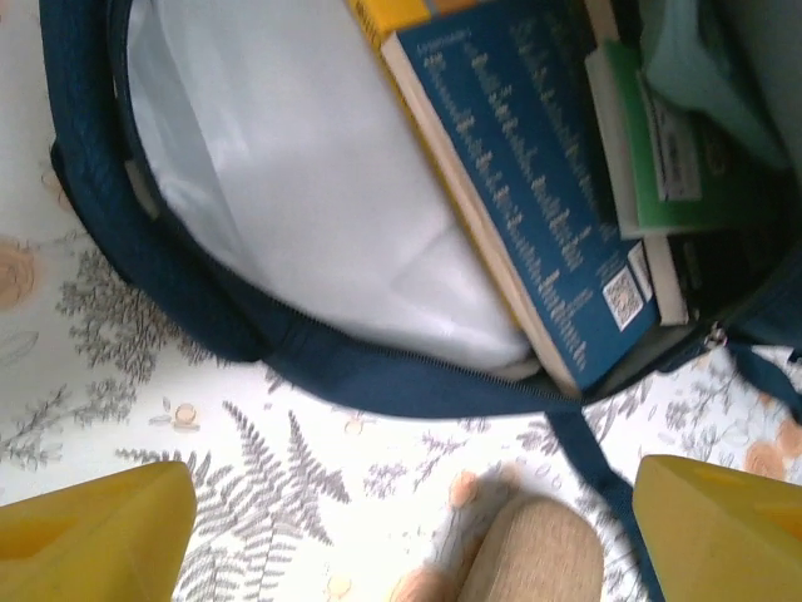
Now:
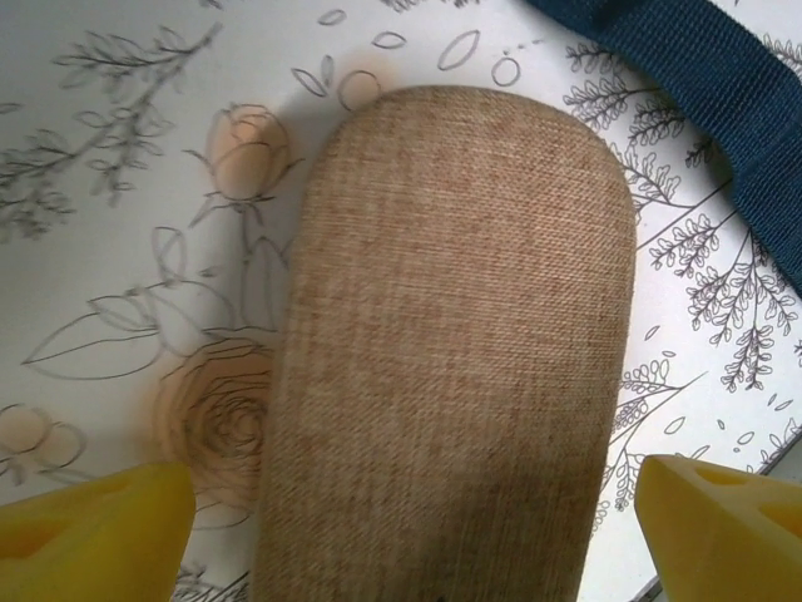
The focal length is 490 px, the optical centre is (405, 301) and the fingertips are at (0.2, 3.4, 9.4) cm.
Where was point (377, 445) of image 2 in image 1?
out of view
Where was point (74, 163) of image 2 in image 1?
[406, 474]
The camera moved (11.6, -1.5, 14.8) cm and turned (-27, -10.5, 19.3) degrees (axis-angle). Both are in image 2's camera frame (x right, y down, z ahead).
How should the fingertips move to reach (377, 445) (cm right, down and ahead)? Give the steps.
Match in image 1: out of view, so can't triangulate
Depth ≈ 7.8 cm
Right of the camera = (x − centre x) × depth / focal length = (377 − 405) × 7.8 / 490 = -0.4 cm
Down from the camera = (y − centre y) × depth / focal length = (445 − 301) × 7.8 / 490 = 2.3 cm
Offset = (right, down, depth) − fingertips = (-0.4, 2.3, 7.8) − (0.2, 3.4, 9.4) = (-0.6, -1.1, -1.6) cm
Between the fingers? maybe
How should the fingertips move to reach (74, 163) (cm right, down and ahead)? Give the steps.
Match in image 1: (406, 474)
Lens distortion: small
Without the rotation = (406, 474) rotated by (27, 10.5, -19.3) degrees = (512, 216)
Disparity in x = 512 − 74 = 438 px
Pixels from centre = 512 − 405 = 107 px
Depth = (focal length × move right − pixels from centre × move ahead) / disparity = (490 × 11.6 − 107 × 14.8) / 438 = (5684 − 1583.6) / 438 = 4100.4 / 438 = 9.4 cm
Right of the camera = (x − centre x) × depth / focal length = (74 − 405) × 9.4 / 490 = -6.3 cm
Down from the camera = (y − centre y) × depth / focal length = (163 − 301) × 9.4 / 490 = -2.6 cm
Offset = (right, down, depth) − fingertips = (-6.3, -2.6, 9.4) − (0.2, 3.4, 9.4) = (-6.5, -6.0, 0.0) cm
Between the fingers? no
